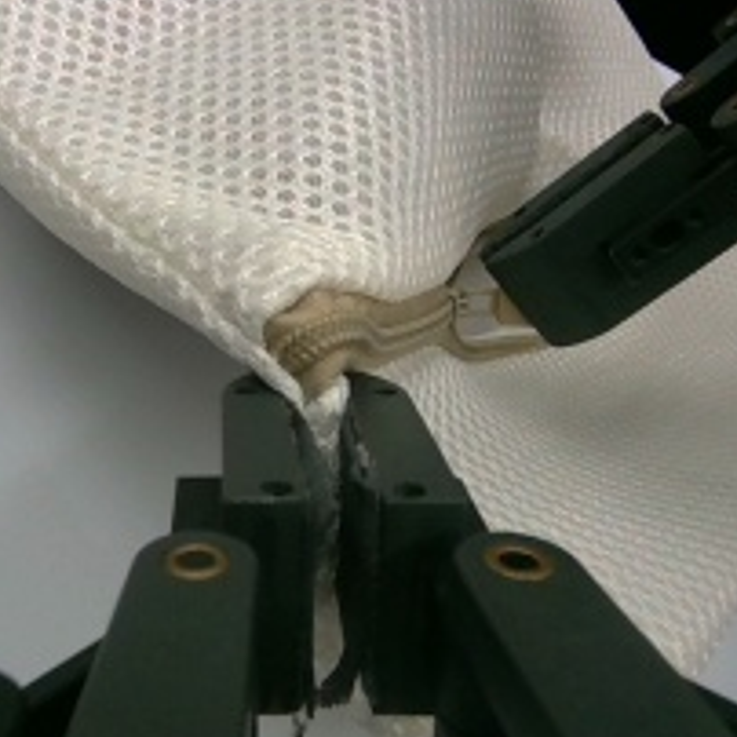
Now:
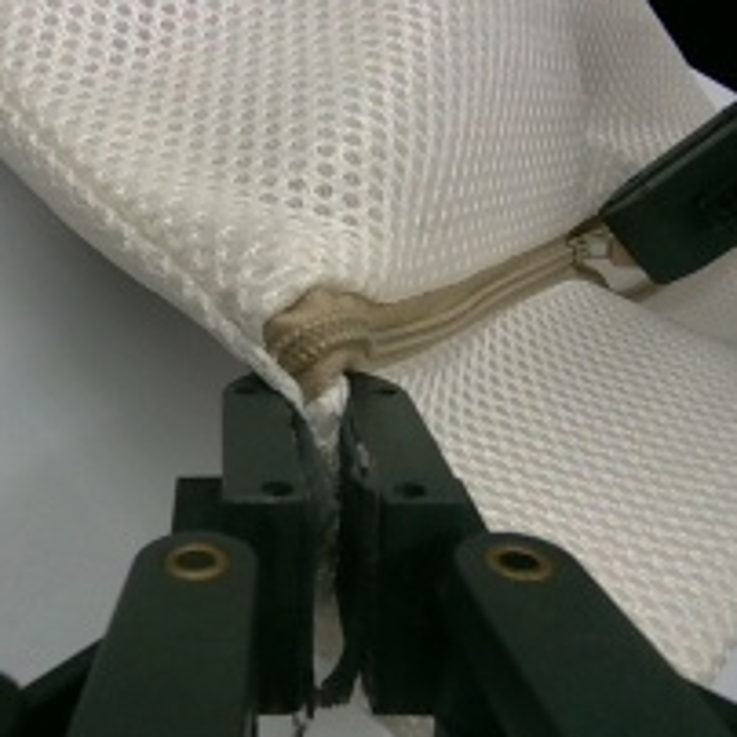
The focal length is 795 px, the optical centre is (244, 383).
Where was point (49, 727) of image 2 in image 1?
on the gripper
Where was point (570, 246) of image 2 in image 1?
hidden
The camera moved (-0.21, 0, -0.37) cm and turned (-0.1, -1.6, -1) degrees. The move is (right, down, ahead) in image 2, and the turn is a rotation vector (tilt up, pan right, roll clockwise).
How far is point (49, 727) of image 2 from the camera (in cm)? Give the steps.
Same point in image 1: it moves with the camera, so can't triangulate
Estimated depth ≈ 6.2 cm
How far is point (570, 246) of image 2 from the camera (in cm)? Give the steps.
Same point in image 1: hidden, so can't triangulate
Estimated depth ≈ 19.1 cm
